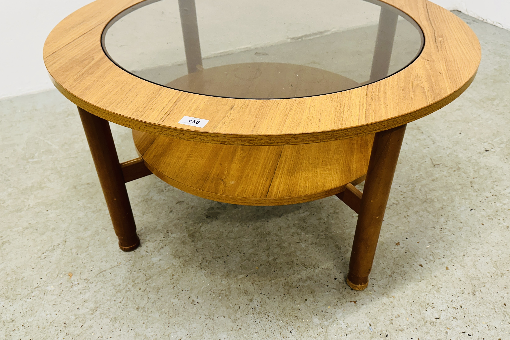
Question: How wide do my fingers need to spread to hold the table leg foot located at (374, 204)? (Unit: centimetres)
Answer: 5.2 centimetres

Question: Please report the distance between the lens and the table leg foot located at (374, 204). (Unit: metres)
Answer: 1.167 metres

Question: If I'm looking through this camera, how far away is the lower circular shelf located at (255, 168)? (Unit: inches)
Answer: 50.8 inches

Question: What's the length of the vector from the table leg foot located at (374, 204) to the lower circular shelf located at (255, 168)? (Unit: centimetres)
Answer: 29.2 centimetres

